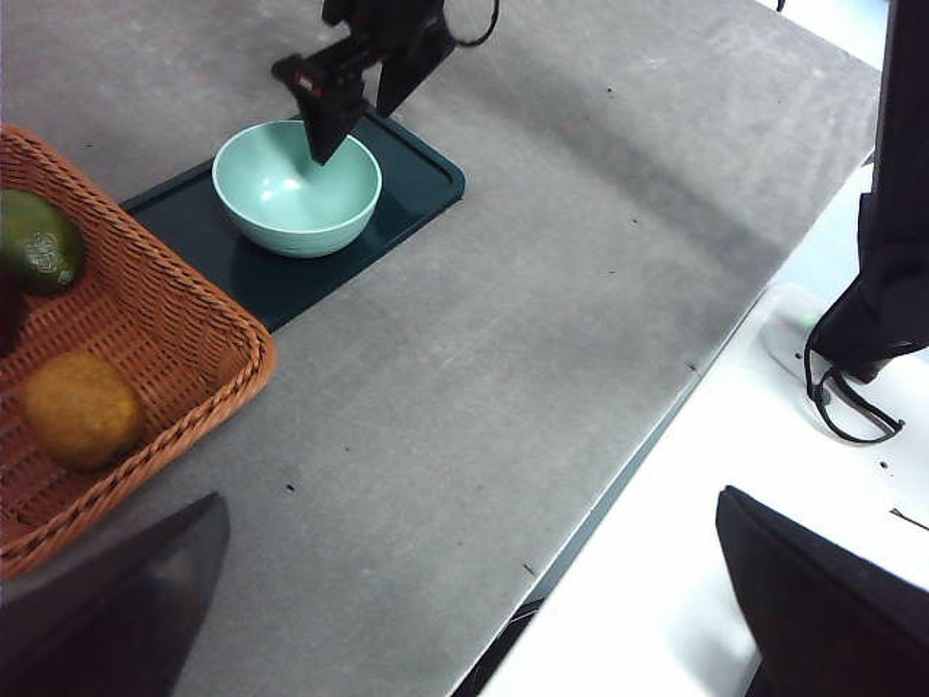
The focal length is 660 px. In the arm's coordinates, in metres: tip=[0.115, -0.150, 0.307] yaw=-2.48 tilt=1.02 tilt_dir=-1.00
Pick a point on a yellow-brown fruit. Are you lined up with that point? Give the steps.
Yellow-brown fruit: pixel (80, 411)
Where the gripper would land, going straight down: below the picture
Error right in the picture ~ -0.189 m
Error up in the picture ~ 0.142 m
Picture right, in the arm's axes = (cos(yaw), sin(yaw)) = (cos(-2.48), sin(-2.48)) = (-0.789, -0.614)
Picture up, in the arm's axes = (-sin(yaw), cos(yaw)) = (0.614, -0.789)
Move = error right * picture right + error up * picture up = -0.189 * (-0.789, -0.614) + 0.142 * (0.614, -0.789) = (0.236, 0.004) m
Target = tip + move = (0.115, -0.150) + (0.236, 0.004) = (0.351, -0.146) m
Distance to move = sqrt(0.236**2 + 0.004**2) = 0.236 m
Lined up (within 0.02 m)? 0.236 >= 0.02, so no
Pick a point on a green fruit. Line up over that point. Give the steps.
Green fruit: pixel (37, 240)
Where the gripper would land, going straight down: below the picture
Error right in the picture ~ -0.250 m
Error up in the picture ~ 0.257 m
Picture right, in the arm's axes = (cos(yaw), sin(yaw)) = (cos(-2.48), sin(-2.48)) = (-0.789, -0.614)
Picture up, in the arm's axes = (-sin(yaw), cos(yaw)) = (0.614, -0.789)
Move = error right * picture right + error up * picture up = -0.250 * (-0.789, -0.614) + 0.257 * (0.614, -0.789) = (0.355, -0.049) m
Target = tip + move = (0.115, -0.150) + (0.355, -0.049) = (0.470, -0.199) m
Distance to move = sqrt(0.355**2 + (-0.049)**2) = 0.358 m
Lined up before moving (within 0.02 m)? 0.358 >= 0.02, so no
